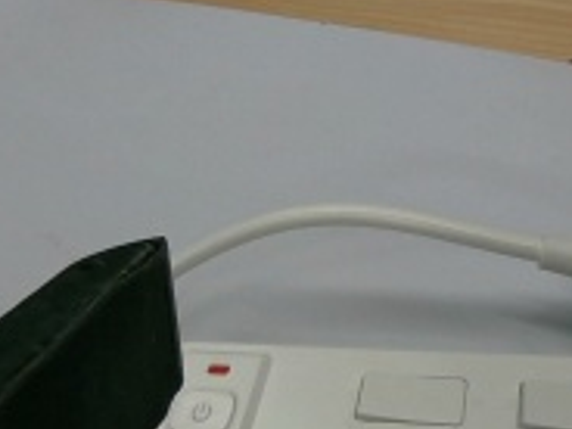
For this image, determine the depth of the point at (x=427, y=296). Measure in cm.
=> About 23.1cm.
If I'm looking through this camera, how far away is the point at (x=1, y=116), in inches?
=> About 15.7in from the camera.
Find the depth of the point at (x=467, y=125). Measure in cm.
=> Close to 28.5cm.
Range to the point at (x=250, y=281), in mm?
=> About 262mm.
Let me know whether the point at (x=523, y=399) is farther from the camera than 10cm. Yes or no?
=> Yes
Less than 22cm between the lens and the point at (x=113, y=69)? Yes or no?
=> No
